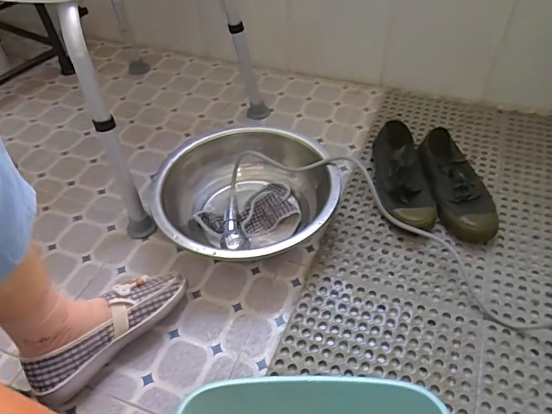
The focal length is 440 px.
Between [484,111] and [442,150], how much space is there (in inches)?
10.23

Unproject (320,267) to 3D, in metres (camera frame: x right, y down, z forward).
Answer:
(0.078, 0.105, 0.761)

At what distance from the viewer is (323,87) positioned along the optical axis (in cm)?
116.8

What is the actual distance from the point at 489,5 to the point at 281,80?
53.4cm

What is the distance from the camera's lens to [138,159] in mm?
1003

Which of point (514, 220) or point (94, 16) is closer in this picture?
point (514, 220)

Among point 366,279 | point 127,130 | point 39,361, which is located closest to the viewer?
point 39,361

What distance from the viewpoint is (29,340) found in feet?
1.883

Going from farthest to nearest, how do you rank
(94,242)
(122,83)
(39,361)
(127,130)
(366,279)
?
(122,83)
(127,130)
(94,242)
(366,279)
(39,361)

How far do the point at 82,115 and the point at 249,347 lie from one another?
0.767m

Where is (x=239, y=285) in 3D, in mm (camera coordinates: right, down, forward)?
(-62, 134, 752)

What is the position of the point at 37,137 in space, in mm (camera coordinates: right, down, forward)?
(-571, -167, 1078)

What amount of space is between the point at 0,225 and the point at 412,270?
596 mm

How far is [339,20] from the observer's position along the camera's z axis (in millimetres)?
1145

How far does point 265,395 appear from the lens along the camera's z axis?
515 mm

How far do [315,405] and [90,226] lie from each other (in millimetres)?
574

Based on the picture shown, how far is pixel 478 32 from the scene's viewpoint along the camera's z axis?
3.513 ft

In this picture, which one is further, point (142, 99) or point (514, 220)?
point (142, 99)

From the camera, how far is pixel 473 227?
2.492ft

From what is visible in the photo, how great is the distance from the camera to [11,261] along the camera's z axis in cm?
47.1

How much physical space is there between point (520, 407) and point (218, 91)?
96.1cm

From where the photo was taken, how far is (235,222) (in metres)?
0.801

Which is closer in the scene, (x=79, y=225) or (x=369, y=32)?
(x=79, y=225)
